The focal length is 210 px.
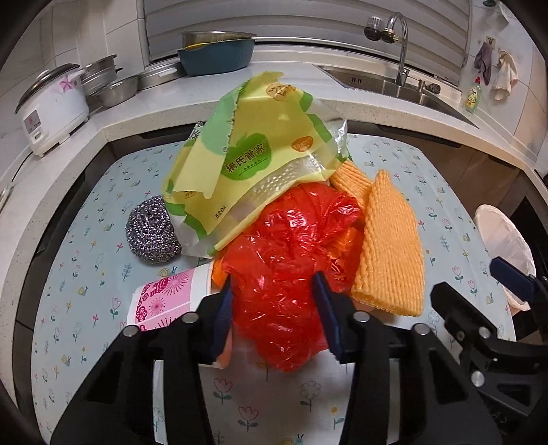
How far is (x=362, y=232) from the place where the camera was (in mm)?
159

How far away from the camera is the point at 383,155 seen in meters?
0.327

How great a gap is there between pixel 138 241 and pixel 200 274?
81 millimetres

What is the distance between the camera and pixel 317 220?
15.1 centimetres

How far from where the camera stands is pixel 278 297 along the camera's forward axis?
11.5 centimetres

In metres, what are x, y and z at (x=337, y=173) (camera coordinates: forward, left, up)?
(0.195, -0.061, 0.048)

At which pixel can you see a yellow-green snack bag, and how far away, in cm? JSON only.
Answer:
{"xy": [253, 154], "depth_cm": 15.9}

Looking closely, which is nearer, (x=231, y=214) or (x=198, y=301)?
(x=198, y=301)

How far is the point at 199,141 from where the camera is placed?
0.120 metres

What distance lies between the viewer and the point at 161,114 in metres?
0.329

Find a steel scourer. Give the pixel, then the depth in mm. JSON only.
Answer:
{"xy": [151, 229], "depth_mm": 180}

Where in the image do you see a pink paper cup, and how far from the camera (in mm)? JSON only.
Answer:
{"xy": [164, 298], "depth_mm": 139}

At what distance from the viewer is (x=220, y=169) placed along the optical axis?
120 millimetres

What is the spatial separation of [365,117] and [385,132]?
0.211 ft

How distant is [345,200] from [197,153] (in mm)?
115

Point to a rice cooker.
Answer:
(51,110)

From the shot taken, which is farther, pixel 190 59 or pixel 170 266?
pixel 190 59

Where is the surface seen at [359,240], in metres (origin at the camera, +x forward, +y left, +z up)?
(0.155, -0.066, -0.014)

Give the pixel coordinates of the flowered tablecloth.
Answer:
[86, 281]

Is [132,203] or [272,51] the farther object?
[272,51]

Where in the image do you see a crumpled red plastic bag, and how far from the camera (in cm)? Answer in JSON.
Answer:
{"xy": [291, 246], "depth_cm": 13.8}

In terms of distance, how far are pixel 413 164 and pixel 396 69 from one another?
30.90 inches

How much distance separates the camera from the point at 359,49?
2.172 ft
